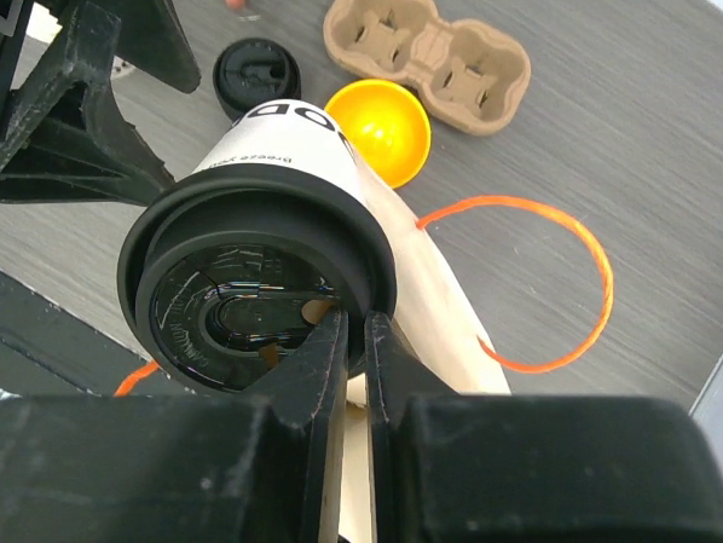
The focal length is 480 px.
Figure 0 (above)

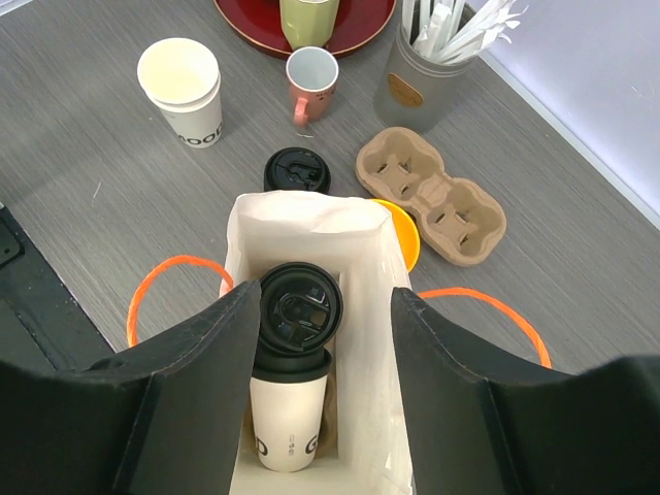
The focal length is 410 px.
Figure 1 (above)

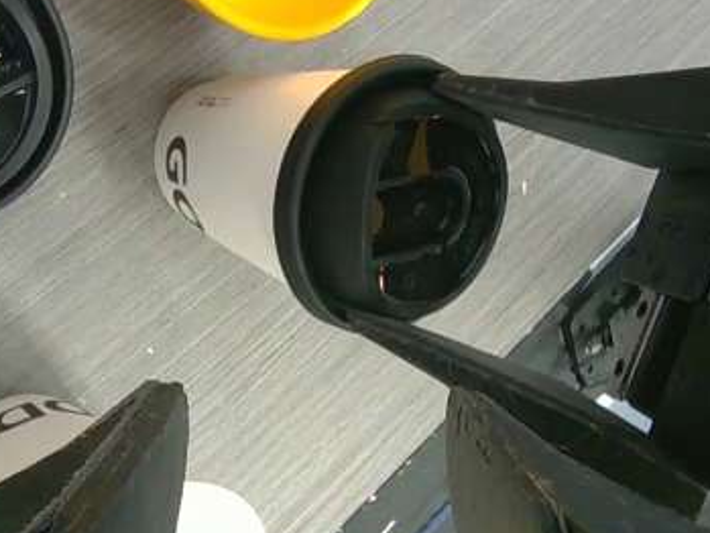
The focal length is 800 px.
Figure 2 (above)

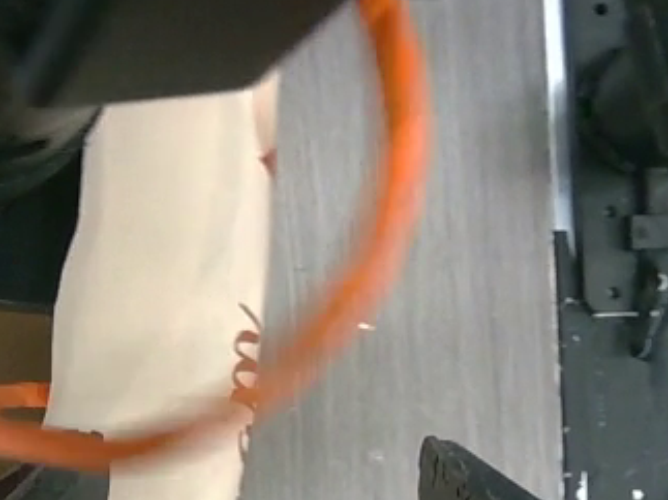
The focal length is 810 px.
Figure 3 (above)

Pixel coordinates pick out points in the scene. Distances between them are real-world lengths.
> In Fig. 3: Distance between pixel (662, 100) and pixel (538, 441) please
That's roughly 0.177 m.
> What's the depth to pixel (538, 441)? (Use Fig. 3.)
Roughly 0.405 m from the viewpoint.
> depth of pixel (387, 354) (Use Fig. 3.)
Roughly 0.403 m.
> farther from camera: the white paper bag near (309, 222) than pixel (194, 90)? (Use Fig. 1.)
No.
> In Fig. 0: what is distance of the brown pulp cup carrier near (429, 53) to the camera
I'd estimate 0.473 m.
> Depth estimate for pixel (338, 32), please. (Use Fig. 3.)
Approximately 0.421 m.
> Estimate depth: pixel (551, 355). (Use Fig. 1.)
0.546 m from the camera.
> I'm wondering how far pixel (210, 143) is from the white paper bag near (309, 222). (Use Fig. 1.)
Roughly 0.331 m in a straight line.
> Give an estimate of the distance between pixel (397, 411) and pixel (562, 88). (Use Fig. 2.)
Best guess: 0.273 m.
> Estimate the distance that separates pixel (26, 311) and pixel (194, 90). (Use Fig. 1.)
The distance is about 0.337 m.
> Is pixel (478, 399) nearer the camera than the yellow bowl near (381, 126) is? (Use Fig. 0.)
Yes.
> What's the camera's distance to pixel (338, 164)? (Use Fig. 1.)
0.588 m, roughly.
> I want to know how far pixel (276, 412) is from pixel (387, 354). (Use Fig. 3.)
Around 0.062 m.
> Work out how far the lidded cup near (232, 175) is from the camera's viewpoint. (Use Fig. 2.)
About 0.259 m.
